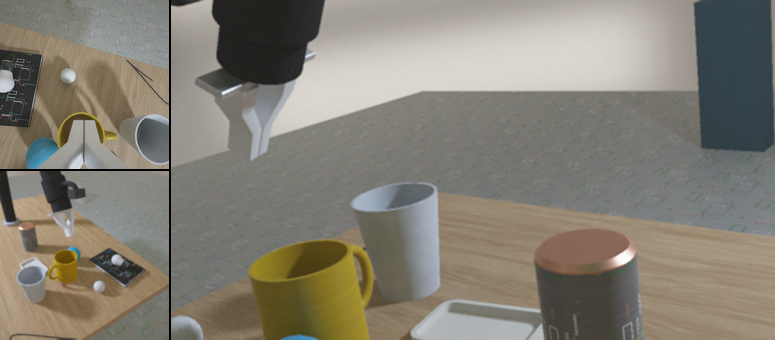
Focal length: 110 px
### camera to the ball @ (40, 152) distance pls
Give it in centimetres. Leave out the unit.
21.1

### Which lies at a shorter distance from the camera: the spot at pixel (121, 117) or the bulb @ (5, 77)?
bulb @ (5, 77)

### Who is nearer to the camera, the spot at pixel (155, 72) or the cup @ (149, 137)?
cup @ (149, 137)

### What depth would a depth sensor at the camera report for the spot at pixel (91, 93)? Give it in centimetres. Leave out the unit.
31.7

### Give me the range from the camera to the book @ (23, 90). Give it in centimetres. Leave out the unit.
28.5

